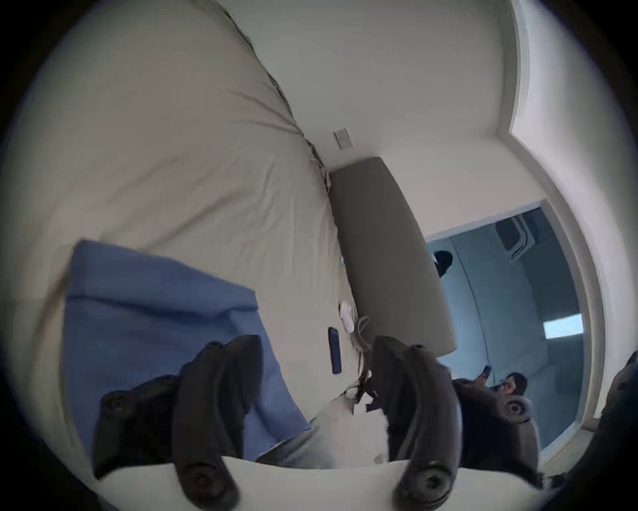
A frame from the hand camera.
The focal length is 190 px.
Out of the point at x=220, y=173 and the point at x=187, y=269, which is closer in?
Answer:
point at x=187, y=269
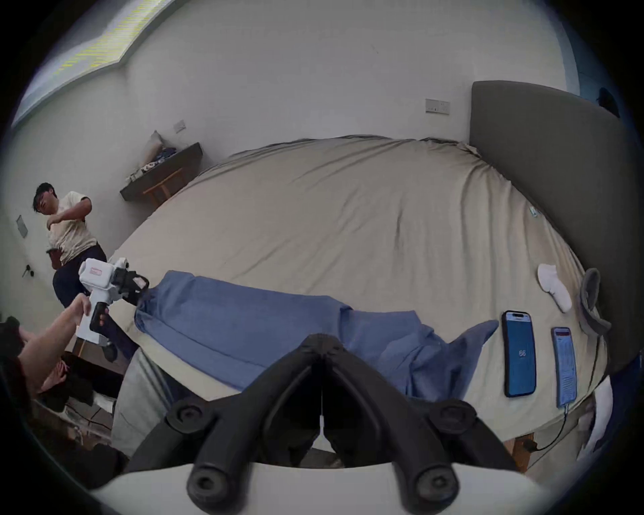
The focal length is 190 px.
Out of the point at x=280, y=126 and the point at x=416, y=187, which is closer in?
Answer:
point at x=416, y=187
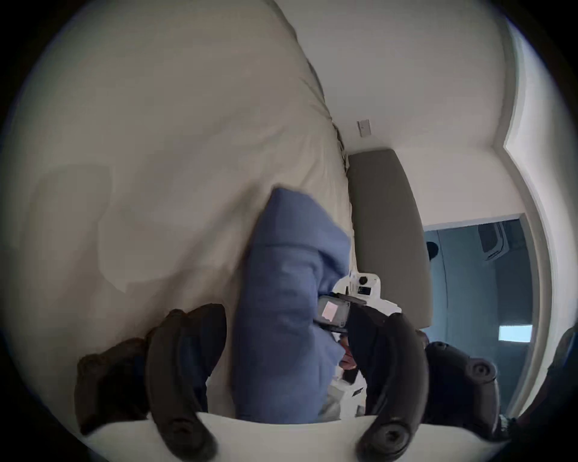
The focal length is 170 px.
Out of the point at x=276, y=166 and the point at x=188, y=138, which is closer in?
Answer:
point at x=188, y=138
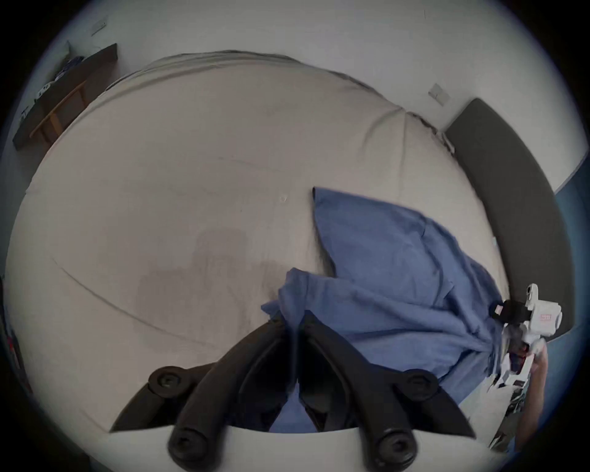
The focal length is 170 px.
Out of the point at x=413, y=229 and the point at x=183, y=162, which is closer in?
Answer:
point at x=183, y=162
